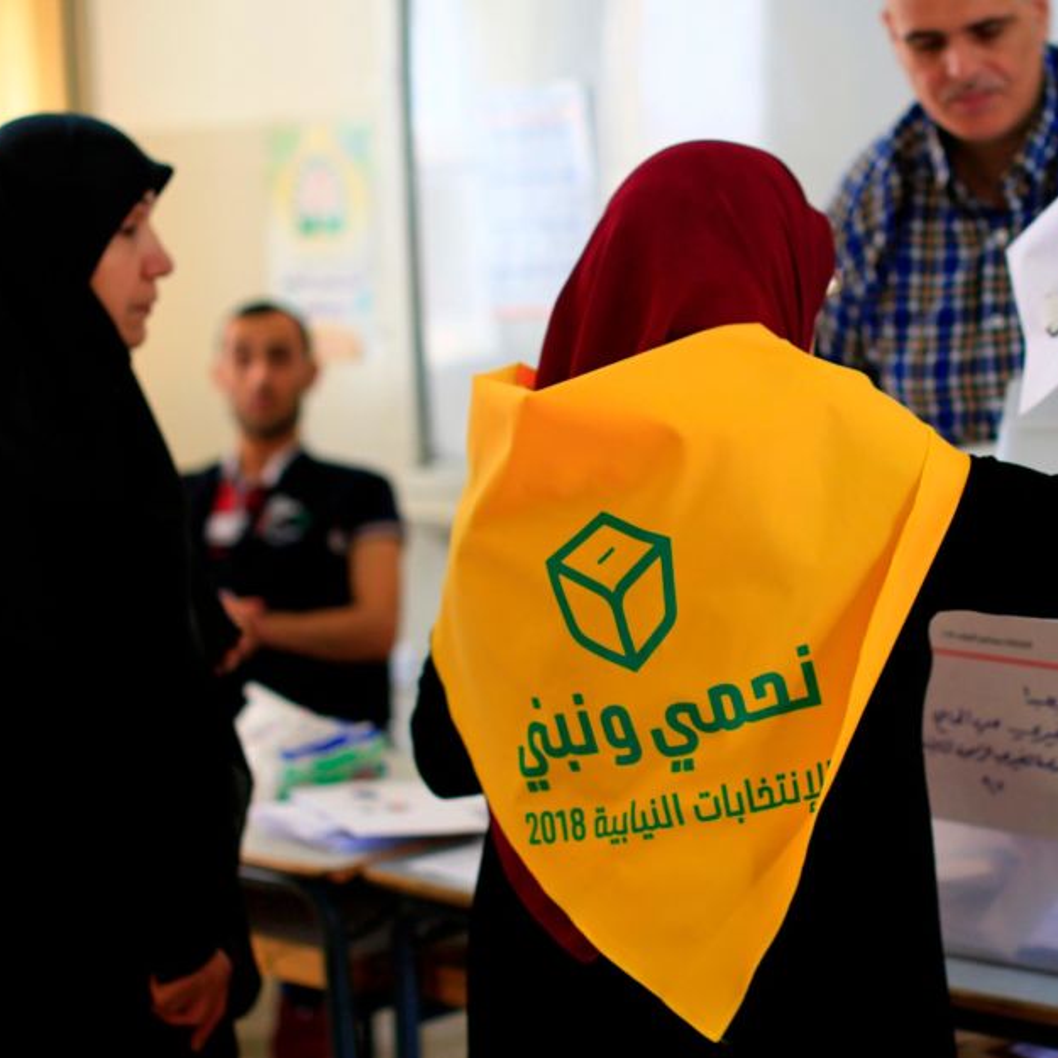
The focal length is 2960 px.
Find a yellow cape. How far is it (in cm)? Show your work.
Location: (683, 630)
Opposite edges: (625, 969), (738, 325)
Span in pixels = √((738 − 625)² + (969 − 325)²) = 654 px
Physical span ≈ 58.7 cm
Depth = focal length × physical span / span in pixels = 2960 × 58.7 / 654 = 265.7 cm
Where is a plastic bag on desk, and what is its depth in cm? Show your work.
Location: (302, 745)
Opposite edges: (236, 732), (383, 762)
Span in pixels = √((383 − 236)² + (762 − 732)²) = 150 px
Physical span ≈ 22.5 cm
Depth = focal length × physical span / span in pixels = 2960 × 22.5 / 150 = 444.0 cm
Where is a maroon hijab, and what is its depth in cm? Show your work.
Location: (671, 293)
Opposite edges: (518, 898), (727, 148)
Span in pixels = √((727 − 518)² + (898 − 148)²) = 779 px
Physical span ≈ 72.5 cm
Depth = focal length × physical span / span in pixels = 2960 × 72.5 / 779 = 275.5 cm
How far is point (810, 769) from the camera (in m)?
2.659
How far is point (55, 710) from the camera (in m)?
3.155
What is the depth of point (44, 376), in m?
3.230
